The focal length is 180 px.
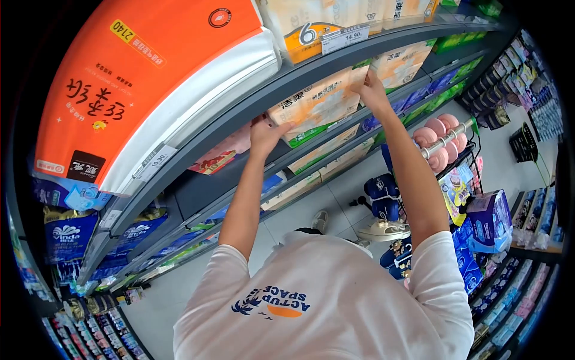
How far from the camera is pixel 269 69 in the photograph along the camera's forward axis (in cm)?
23.2

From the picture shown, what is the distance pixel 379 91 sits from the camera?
0.321m

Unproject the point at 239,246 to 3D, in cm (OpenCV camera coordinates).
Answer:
(-10.3, 12.8, 36.2)

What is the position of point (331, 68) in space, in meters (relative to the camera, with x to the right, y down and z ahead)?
(0.068, -0.186, 0.247)

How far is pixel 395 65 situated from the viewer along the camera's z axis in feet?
1.200

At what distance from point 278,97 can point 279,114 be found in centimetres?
10.7

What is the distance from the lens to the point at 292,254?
382mm

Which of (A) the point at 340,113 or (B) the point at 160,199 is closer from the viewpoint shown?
(A) the point at 340,113

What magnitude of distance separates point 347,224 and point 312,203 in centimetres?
33.0

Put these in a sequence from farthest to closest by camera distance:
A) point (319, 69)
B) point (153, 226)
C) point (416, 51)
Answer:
point (153, 226) → point (416, 51) → point (319, 69)

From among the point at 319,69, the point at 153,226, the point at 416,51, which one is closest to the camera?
the point at 319,69

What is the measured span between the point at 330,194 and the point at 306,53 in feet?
4.197

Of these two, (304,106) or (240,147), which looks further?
(240,147)

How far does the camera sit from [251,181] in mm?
376

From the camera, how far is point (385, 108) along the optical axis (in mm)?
315

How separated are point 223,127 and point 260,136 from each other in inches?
5.11

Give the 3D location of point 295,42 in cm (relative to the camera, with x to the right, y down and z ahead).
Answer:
(0.9, -19.6, 19.7)

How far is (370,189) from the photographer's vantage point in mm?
704

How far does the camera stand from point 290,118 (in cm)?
40.5

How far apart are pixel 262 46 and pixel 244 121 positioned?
0.125 metres

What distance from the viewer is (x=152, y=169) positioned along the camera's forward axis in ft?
0.836

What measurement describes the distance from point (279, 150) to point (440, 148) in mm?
617
